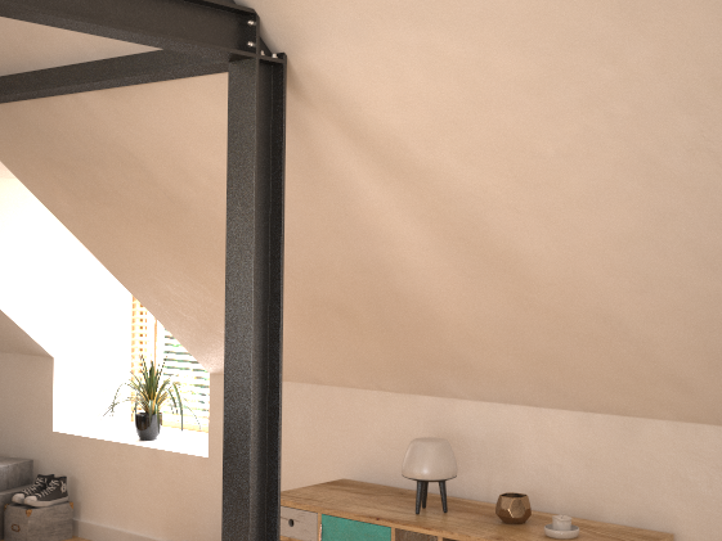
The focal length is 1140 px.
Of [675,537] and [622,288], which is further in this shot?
[675,537]

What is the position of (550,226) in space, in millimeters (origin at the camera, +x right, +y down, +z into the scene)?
(647, -150, 3867)

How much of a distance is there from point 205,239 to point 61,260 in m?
2.55

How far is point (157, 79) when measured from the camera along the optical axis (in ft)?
13.5

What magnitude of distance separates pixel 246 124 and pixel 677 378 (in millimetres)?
1889

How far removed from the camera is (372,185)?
4.15 metres

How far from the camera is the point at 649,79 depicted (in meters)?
3.12

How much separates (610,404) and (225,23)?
2220mm

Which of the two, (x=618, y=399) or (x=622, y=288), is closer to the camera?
(x=622, y=288)

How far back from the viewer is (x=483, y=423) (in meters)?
5.14

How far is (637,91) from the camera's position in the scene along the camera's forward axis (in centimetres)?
318

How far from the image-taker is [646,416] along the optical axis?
460cm

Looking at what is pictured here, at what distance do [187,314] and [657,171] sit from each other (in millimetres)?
3041

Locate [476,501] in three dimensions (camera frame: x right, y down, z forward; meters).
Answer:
(0.52, 1.04, 5.11)

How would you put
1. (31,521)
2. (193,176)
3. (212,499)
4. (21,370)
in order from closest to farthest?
(193,176)
(212,499)
(31,521)
(21,370)

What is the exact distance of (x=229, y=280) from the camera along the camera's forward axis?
3734mm

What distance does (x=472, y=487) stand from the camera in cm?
518

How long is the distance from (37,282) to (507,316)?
12.4 ft

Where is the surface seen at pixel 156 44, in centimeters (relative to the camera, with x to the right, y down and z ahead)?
(-62, -68, 347)

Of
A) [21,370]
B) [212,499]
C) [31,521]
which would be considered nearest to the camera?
[212,499]

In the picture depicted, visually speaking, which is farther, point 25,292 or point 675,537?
point 25,292

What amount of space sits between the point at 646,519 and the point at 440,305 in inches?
47.8

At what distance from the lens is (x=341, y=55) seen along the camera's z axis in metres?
3.64
